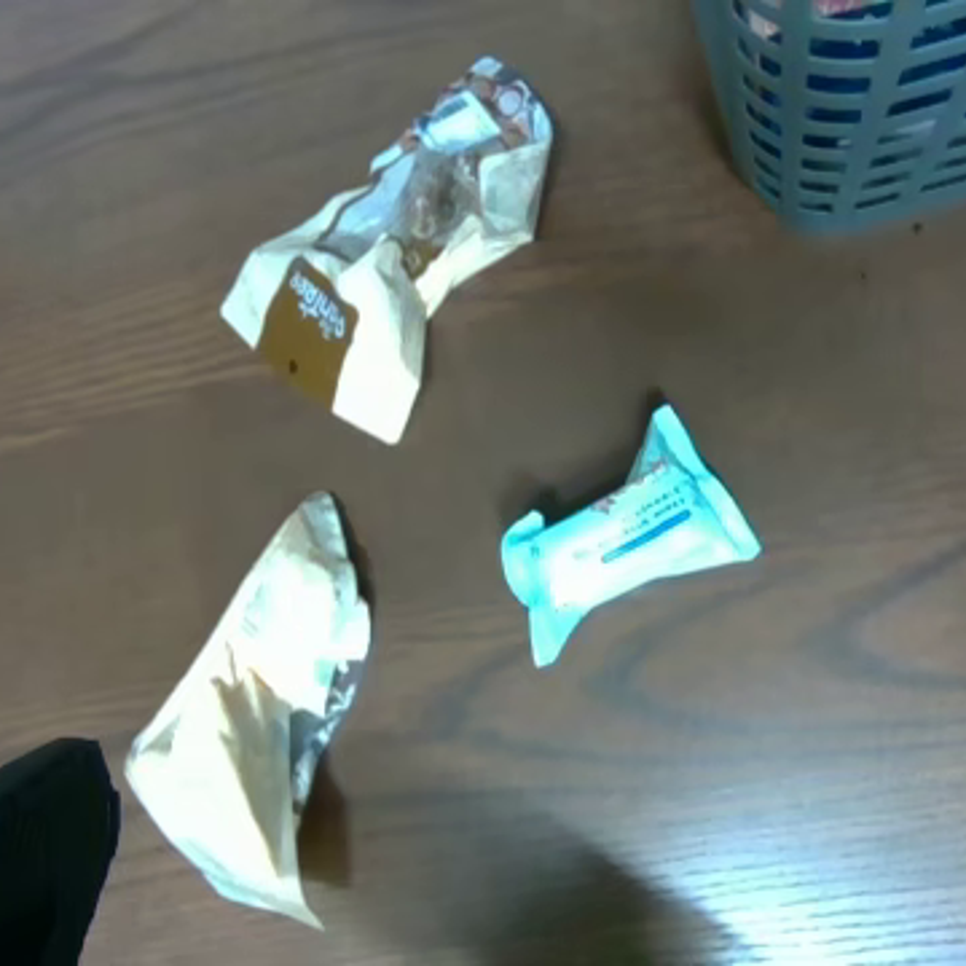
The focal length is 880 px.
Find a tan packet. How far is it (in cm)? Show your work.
Location: (264, 709)
Edge pixels: (216, 889), (277, 532)
Apparent size = √((277 - 216)² + (889 - 532)²) = 362 px
Actual size ≈ 17.9 cm
Distance = focal length · actual size / apparent size = 880 · 17.9 / 362 = 43.5 cm
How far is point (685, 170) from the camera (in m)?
0.492
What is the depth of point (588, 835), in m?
0.436
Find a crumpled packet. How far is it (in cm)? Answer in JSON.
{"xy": [387, 269], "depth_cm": 46.8}
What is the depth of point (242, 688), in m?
0.443
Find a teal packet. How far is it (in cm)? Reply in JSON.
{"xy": [626, 540], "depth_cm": 41.5}
